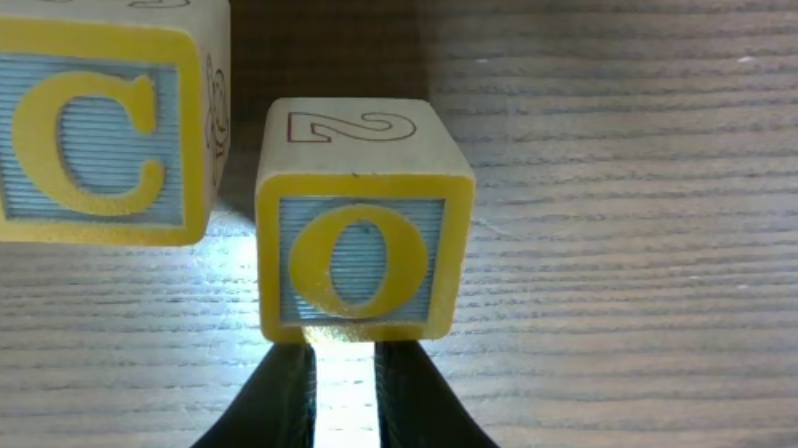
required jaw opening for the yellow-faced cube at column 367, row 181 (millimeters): 29
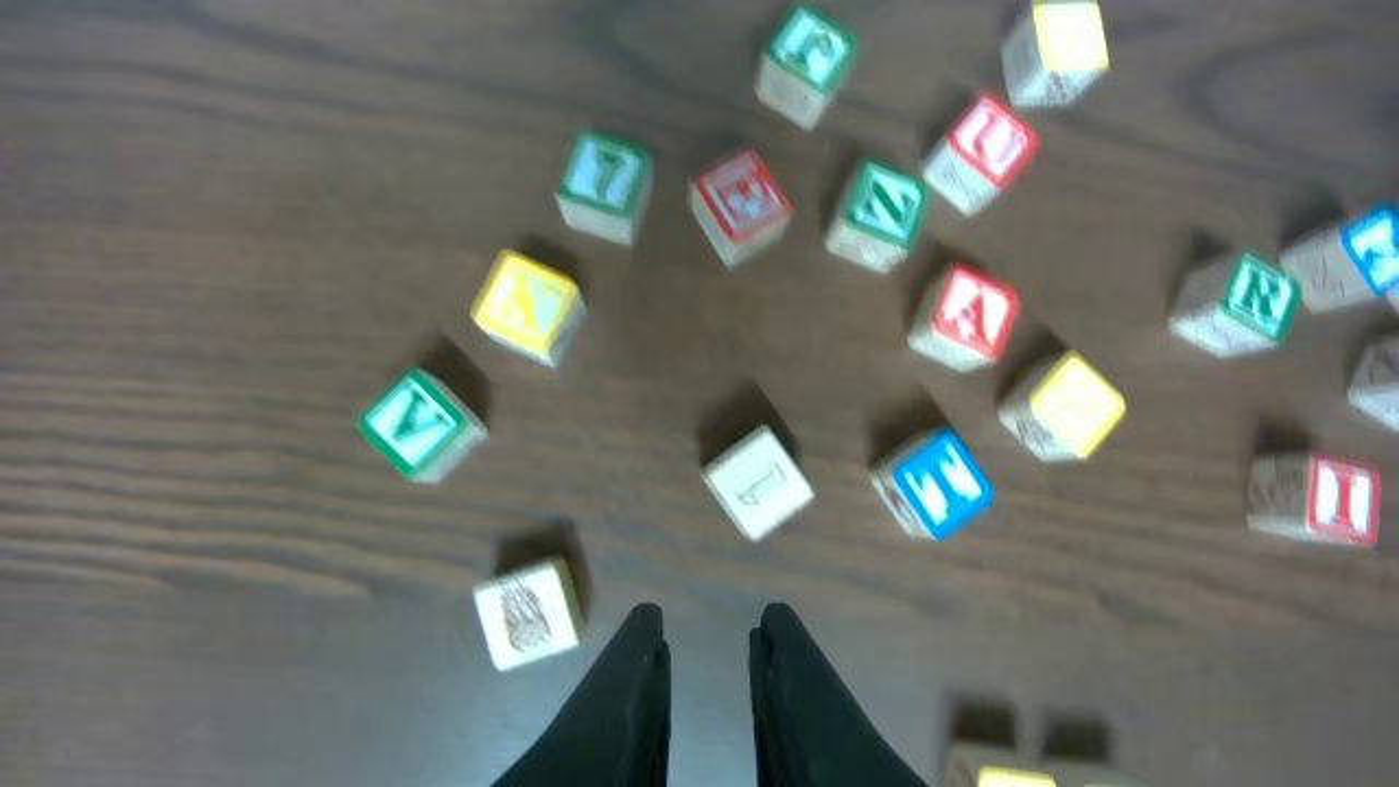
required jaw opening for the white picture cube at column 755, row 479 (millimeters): 31
